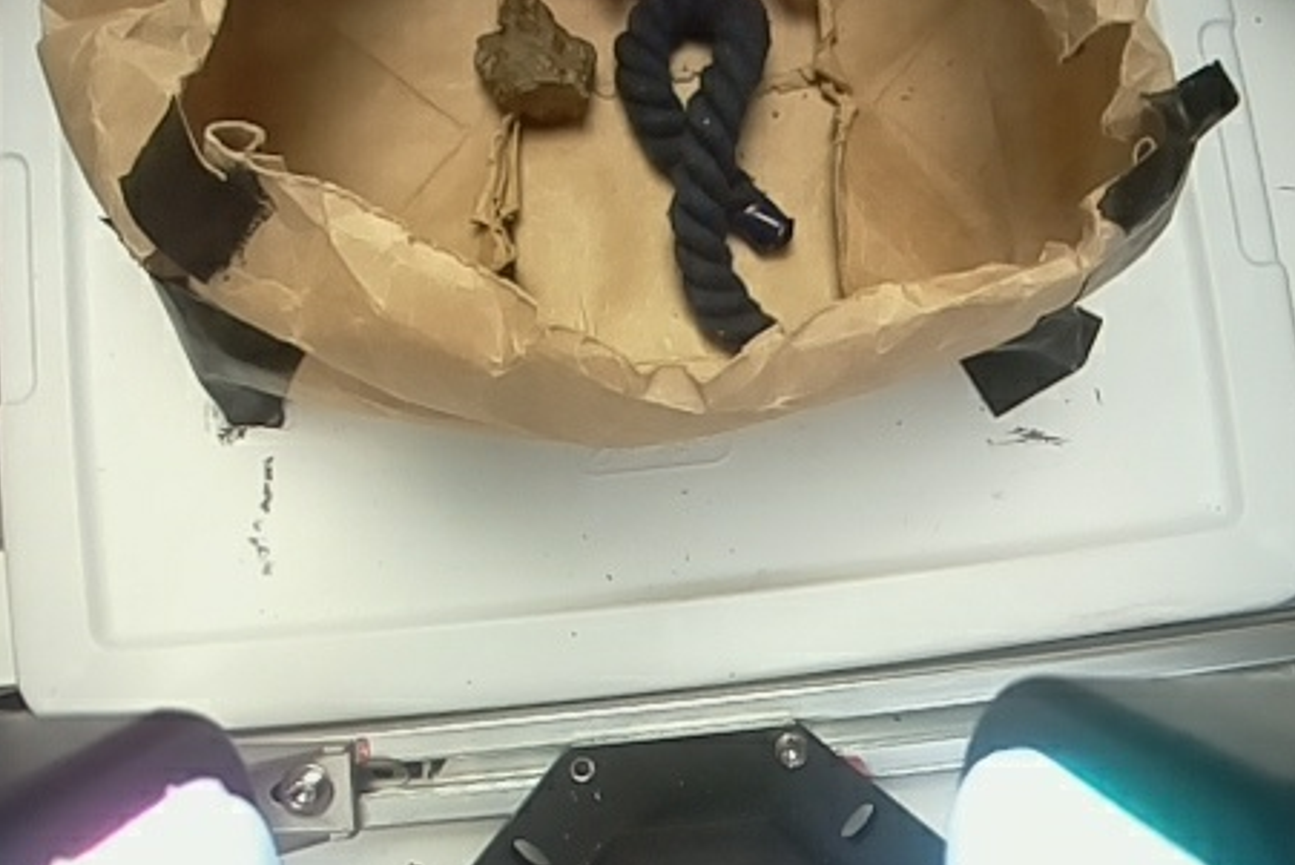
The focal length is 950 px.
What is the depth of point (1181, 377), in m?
0.283
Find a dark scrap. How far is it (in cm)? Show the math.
Position in the image: (538, 70)
Endpoints: (499, 30), (582, 113)
Span in pixels = √((582 − 499)² + (113 − 30)²) = 117 px
Real span ≈ 3.4 cm
Depth = focal length × real span ÷ span in pixels = 950 × 3.4 ÷ 117 = 27.6 cm
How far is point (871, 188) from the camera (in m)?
0.285
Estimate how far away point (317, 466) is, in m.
0.289
